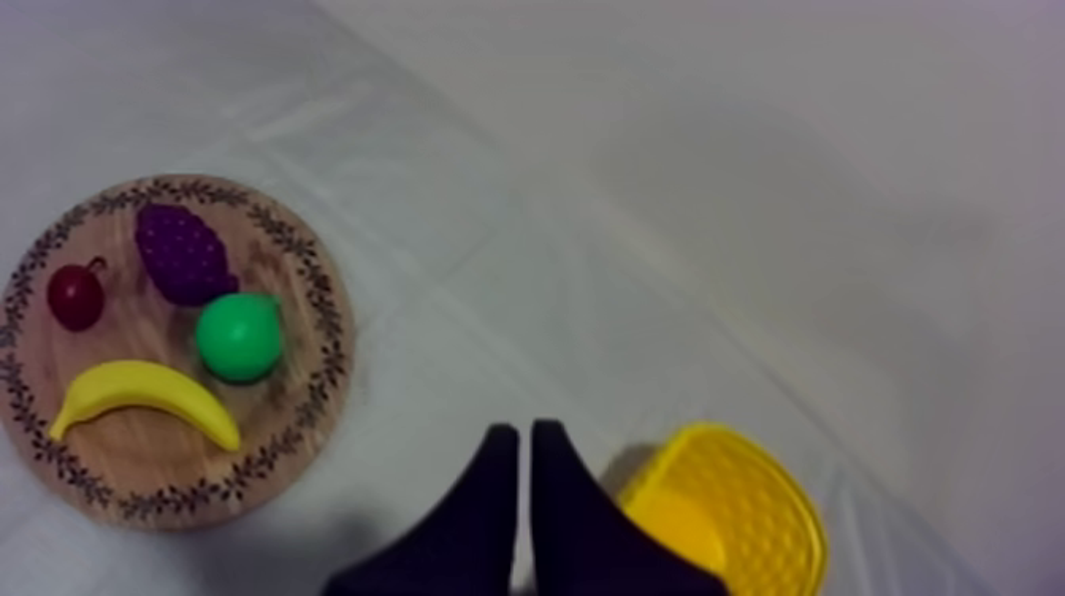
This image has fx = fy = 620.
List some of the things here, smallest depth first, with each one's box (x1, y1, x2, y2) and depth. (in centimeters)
yellow toy banana: [49, 360, 241, 452], 34.3 cm
round wooden board: [0, 174, 355, 529], 35.0 cm
red toy cherry: [48, 257, 106, 331], 35.5 cm
green toy fruit: [195, 293, 284, 384], 38.5 cm
purple toy grapes: [135, 203, 239, 308], 39.8 cm
yellow plastic basket: [618, 423, 827, 596], 50.1 cm

